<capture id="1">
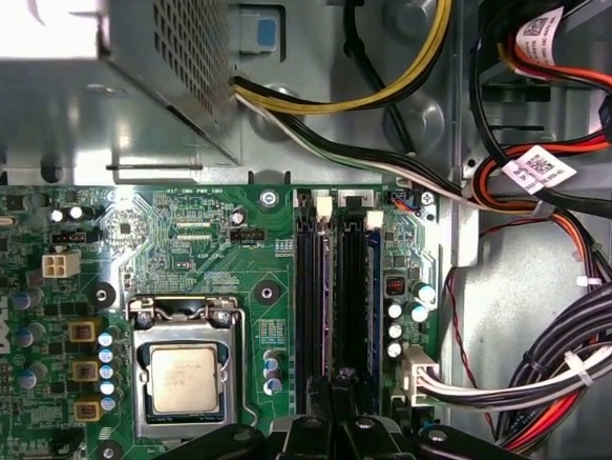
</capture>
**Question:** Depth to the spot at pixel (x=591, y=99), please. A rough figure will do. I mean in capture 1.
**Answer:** Maybe 203 mm.

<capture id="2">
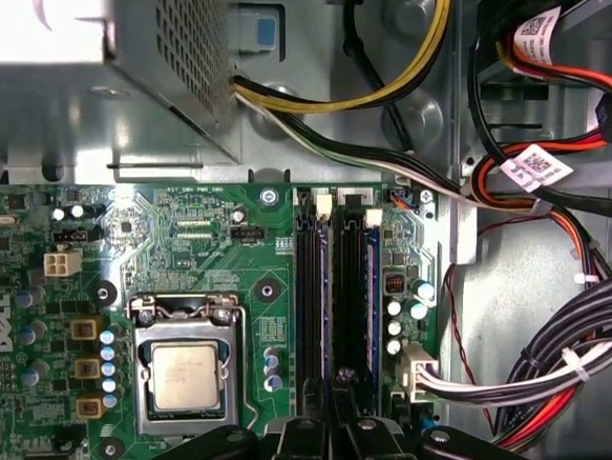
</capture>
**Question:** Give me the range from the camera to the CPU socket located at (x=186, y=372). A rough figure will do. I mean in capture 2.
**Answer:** The camera is 190 mm from the CPU socket located at (x=186, y=372).

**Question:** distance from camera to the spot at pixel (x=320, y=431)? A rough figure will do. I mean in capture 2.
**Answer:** 99 mm, roughly.

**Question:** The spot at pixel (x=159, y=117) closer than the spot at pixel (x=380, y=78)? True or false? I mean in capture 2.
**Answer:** true

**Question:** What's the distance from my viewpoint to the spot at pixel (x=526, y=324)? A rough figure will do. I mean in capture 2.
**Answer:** The camera is 222 mm from the spot at pixel (x=526, y=324).

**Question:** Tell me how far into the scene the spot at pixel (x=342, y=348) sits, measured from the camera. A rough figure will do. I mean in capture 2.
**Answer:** That's 192 mm.

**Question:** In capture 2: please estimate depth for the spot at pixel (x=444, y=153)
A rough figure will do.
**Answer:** Approximately 205 mm.

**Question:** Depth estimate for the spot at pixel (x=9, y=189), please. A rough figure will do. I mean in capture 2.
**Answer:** 185 mm.

